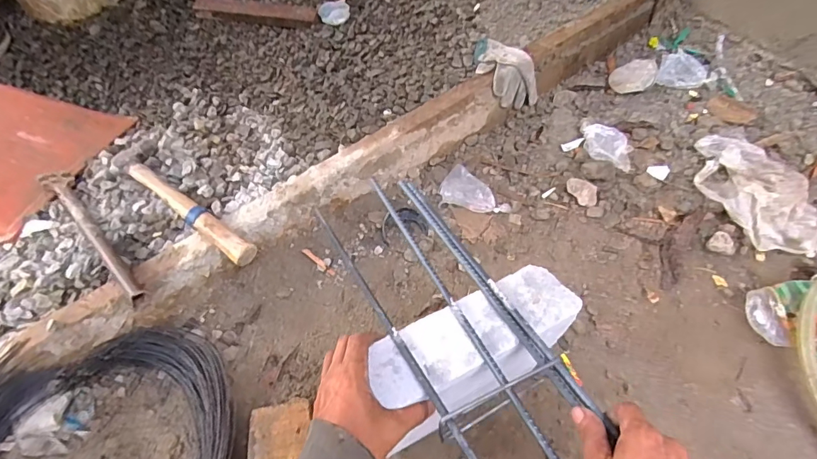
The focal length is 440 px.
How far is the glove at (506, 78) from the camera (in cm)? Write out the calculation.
Edge pixels: (503, 43), (503, 108)
True size ≈ 14.1 cm
Apparent size = 108 − 43 = 65 px
Depth = focal length × true size / apparent size = 440 × 14.1 / 65 = 95.4 cm
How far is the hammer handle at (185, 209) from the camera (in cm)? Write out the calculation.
Edge pixels: (127, 169), (252, 260)
True size ≈ 25.5 cm
Apparent size = √((252 − 127)² + (260 − 169)²) = 155 px
Depth = focal length × true size / apparent size = 440 × 25.5 / 155 = 72.4 cm
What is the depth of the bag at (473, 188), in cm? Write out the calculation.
Edge pixels: (453, 167), (509, 212)
True size ≈ 13.6 cm
Apparent size = √((509 − 453)² + (212 − 167)²) = 72 px
Depth = focal length × true size / apparent size = 440 × 13.6 / 72 = 83.1 cm
